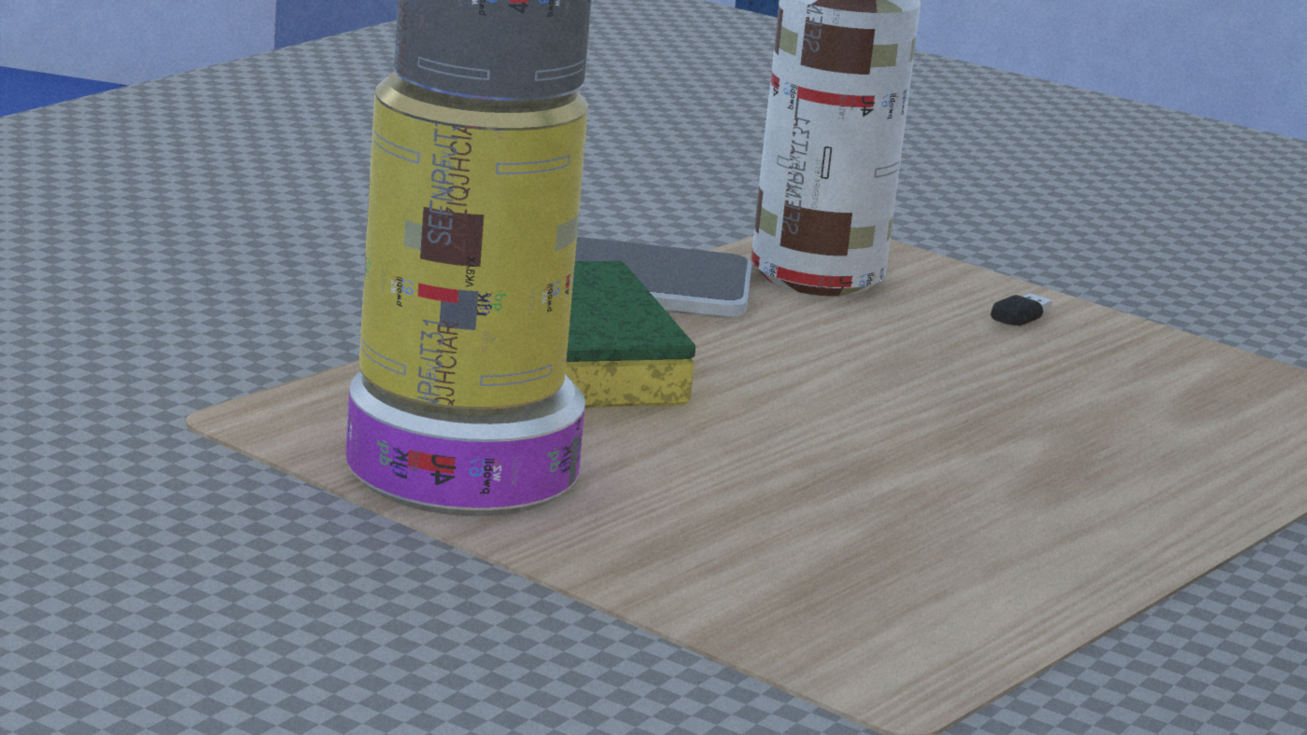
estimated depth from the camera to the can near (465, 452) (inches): 38
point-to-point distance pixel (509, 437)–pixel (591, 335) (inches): 5
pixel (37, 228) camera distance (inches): 48
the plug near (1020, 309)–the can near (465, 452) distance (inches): 14
